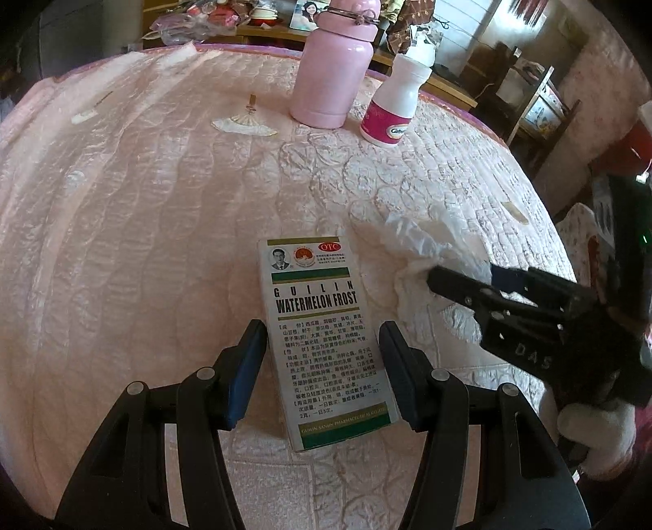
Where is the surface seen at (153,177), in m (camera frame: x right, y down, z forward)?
(-0.136, -0.071, 0.159)

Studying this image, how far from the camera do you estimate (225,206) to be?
0.163 meters

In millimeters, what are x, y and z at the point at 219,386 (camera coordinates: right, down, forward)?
(-33, 39, 70)

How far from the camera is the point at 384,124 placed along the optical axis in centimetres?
23.0

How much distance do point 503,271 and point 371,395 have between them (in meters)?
0.145

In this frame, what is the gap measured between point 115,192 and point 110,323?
10.9cm

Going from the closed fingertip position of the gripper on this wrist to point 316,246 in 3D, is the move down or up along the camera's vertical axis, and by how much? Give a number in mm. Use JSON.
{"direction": "up", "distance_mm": 44}

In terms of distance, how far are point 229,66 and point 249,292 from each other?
1.349 feet

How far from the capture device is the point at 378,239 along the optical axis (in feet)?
0.601

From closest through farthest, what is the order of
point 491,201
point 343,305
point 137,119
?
1. point 343,305
2. point 137,119
3. point 491,201

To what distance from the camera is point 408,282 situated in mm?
170

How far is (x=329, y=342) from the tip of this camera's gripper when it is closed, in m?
0.031

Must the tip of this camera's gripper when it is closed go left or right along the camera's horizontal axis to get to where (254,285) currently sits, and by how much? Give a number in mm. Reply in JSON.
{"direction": "left", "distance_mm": 40}

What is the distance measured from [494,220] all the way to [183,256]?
32.5 centimetres

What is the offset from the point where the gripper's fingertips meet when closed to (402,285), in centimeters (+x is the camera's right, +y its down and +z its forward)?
(5.5, -2.1, 3.7)

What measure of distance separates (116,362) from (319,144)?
243mm

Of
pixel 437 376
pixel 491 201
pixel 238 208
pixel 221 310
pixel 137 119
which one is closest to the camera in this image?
pixel 437 376

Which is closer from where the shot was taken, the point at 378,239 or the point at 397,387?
the point at 397,387

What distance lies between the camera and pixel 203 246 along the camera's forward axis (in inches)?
5.68

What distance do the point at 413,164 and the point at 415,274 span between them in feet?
0.492

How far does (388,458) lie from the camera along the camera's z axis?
0.356 feet

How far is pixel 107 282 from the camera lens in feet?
0.374

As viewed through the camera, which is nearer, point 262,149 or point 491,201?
point 262,149

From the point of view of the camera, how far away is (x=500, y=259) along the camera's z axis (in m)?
0.222

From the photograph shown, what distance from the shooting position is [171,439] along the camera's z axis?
0.087m

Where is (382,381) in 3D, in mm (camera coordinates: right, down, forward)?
(26, 49, 98)

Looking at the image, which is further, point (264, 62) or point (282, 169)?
point (264, 62)
